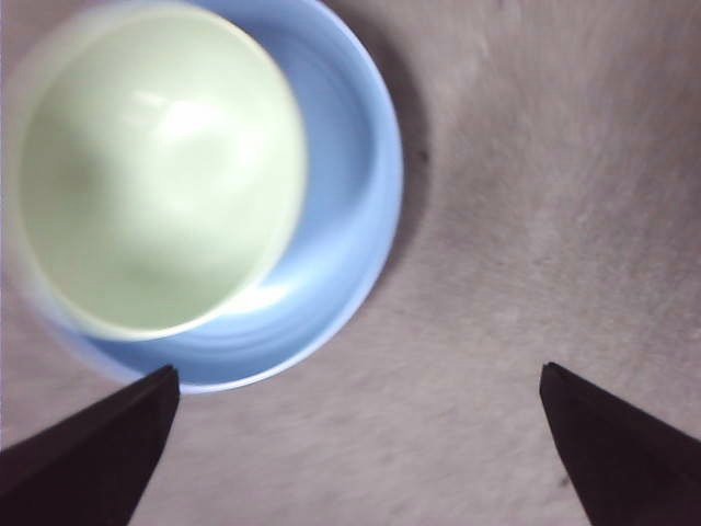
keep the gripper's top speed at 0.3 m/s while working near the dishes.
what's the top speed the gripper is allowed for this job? 0.3 m/s
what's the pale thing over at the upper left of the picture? it's a pale green, round, hollow dish that looks like a cup or small bowl.
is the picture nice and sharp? no, it's rather blurry
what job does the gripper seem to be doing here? handling or stacking dishes
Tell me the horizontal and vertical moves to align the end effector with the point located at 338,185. 1.1 cm left and 1.8 cm up, then it's aligned.
